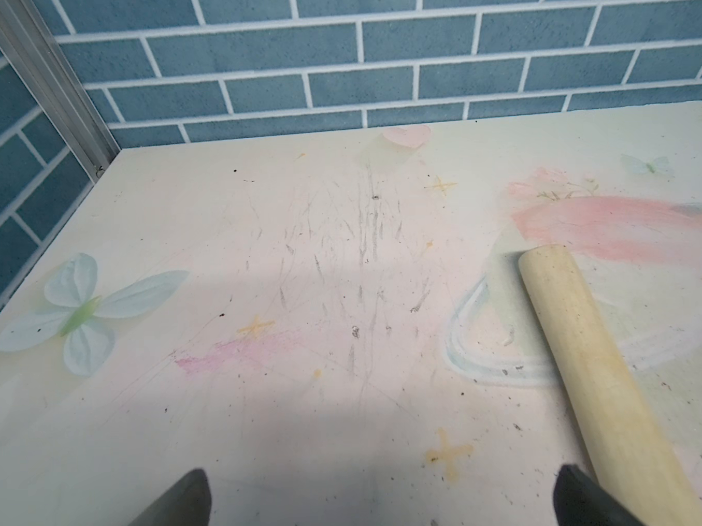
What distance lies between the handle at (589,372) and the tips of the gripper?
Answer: 13.3 centimeters.
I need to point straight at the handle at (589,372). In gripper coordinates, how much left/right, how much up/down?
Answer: Right 10.5 centimeters, down 3.3 centimeters.
